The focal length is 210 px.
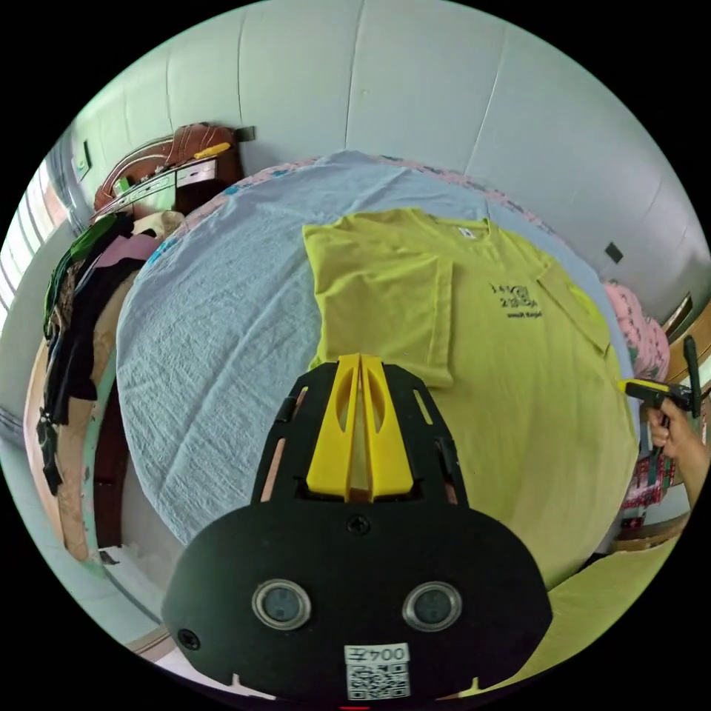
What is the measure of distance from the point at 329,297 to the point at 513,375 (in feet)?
1.075

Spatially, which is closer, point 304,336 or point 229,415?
point 229,415

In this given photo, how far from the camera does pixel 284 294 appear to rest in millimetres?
327

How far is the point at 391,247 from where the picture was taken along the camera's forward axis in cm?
39.1

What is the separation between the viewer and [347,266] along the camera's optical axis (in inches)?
13.78

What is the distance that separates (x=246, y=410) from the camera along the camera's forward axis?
244 millimetres

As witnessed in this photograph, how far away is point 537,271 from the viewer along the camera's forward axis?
1.492ft

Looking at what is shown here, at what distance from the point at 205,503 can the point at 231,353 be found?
0.694 ft

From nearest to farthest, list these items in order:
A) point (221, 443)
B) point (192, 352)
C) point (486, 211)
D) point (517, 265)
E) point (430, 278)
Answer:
point (221, 443) < point (192, 352) < point (430, 278) < point (517, 265) < point (486, 211)

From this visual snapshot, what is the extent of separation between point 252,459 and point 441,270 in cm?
44.5

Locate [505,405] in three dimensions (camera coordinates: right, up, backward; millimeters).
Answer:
(225, -67, -269)

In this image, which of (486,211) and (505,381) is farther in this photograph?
(486,211)

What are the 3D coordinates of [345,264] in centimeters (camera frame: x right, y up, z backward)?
(-2.3, 17.5, -35.1)

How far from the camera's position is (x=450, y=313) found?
13.17 inches

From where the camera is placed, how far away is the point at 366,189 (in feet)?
1.796

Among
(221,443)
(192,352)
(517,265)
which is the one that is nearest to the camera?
(221,443)

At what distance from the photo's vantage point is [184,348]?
0.889ft

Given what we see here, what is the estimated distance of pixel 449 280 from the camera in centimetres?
36.4

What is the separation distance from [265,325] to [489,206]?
1010 millimetres

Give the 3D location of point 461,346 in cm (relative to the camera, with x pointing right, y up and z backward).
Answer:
(16.3, 2.3, -30.7)

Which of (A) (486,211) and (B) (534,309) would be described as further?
(A) (486,211)

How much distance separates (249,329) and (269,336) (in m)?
0.037

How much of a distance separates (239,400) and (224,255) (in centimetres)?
33.5
